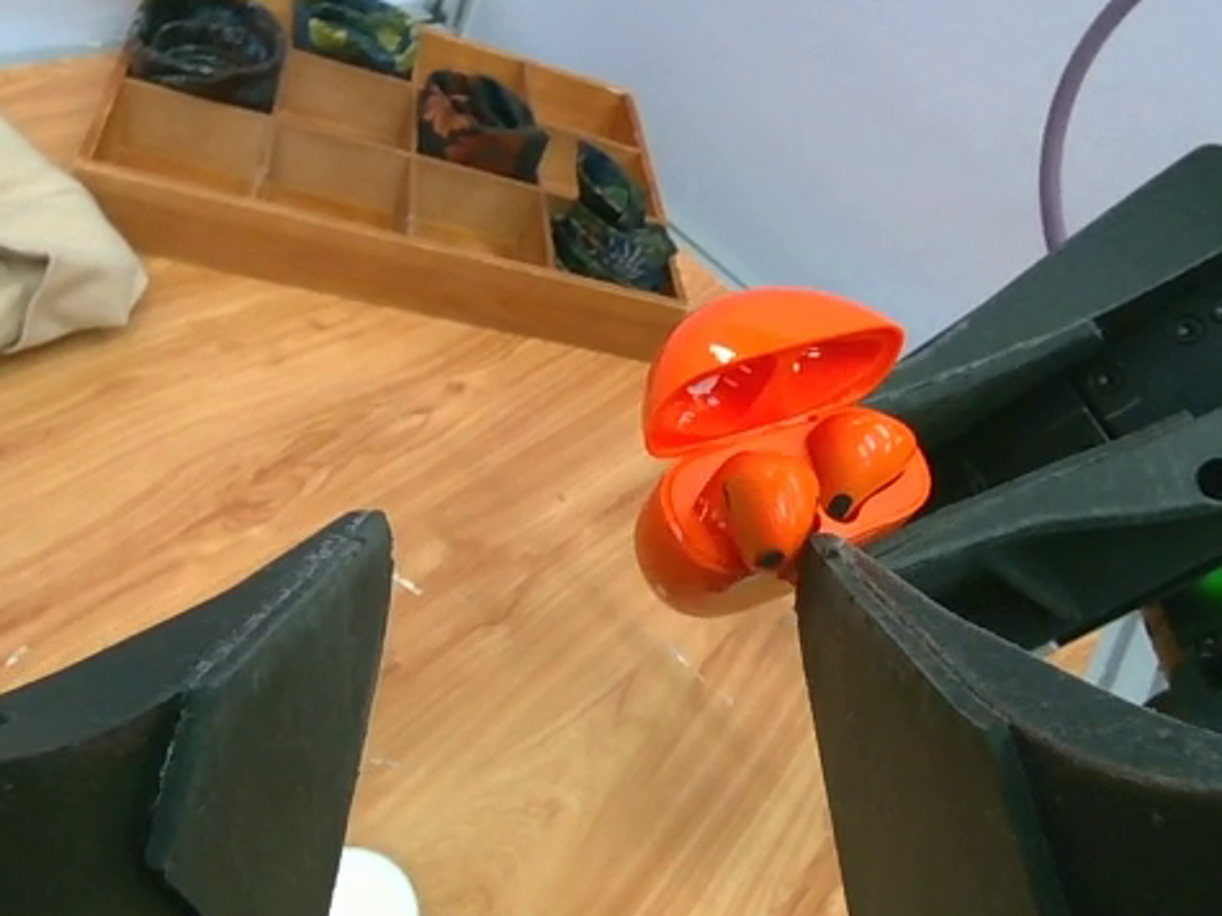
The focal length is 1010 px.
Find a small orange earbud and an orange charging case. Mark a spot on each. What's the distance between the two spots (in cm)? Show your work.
Small orange earbud: pixel (860, 451), depth ≈ 15.0 cm
Orange charging case: pixel (762, 364), depth ≈ 15.2 cm
Gap across the image ≈ 1.9 cm
Depth gap = 15.2 - 15.0 = 0.2 cm
Straight-line distance = √(gap across the image² + depth gap²) = √(1.9² + 0.2²) = 1.9 cm
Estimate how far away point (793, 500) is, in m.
0.14
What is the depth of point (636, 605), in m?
0.51
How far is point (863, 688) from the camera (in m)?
0.11
